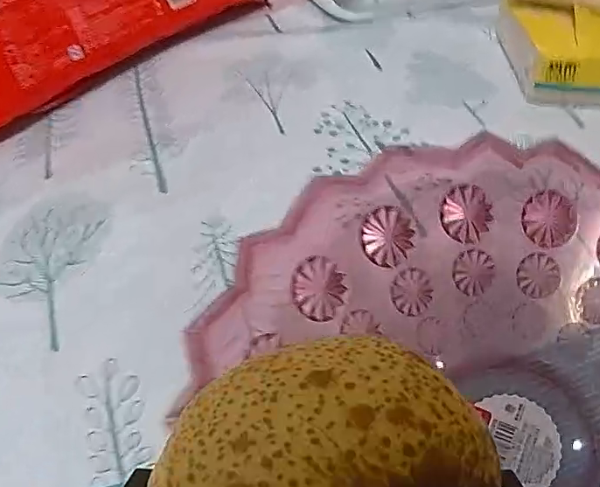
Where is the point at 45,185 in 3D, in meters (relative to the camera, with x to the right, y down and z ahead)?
(-0.191, -0.050, 0.373)

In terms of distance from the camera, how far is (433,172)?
0.838 feet

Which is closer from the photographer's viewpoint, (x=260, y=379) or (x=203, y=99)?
(x=260, y=379)

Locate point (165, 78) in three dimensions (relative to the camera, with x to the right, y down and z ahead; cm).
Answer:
(-11.2, -14.3, 43.3)

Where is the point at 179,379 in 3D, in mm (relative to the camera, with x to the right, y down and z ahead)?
(-62, 69, 266)

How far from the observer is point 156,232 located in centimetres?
32.8

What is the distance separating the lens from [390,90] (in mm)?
389

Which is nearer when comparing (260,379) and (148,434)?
(260,379)

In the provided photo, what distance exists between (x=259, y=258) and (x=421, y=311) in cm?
8.5

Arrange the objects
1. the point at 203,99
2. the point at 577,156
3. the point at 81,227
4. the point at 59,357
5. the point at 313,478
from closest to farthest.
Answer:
the point at 313,478 → the point at 577,156 → the point at 59,357 → the point at 81,227 → the point at 203,99

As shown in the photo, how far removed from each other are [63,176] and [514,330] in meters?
0.325

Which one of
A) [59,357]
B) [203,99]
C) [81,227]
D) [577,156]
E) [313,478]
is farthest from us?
[203,99]

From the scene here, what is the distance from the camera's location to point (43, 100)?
408mm

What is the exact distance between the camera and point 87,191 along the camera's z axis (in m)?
0.362

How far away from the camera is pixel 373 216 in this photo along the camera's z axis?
0.825 feet

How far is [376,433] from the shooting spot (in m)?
0.074

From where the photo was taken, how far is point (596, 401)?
228mm

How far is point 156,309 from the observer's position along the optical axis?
29.4 centimetres

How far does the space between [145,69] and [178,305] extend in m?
0.254

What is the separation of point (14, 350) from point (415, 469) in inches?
11.38

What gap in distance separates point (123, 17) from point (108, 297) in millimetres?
250

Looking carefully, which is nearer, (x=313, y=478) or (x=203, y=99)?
(x=313, y=478)

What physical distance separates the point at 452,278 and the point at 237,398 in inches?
7.73
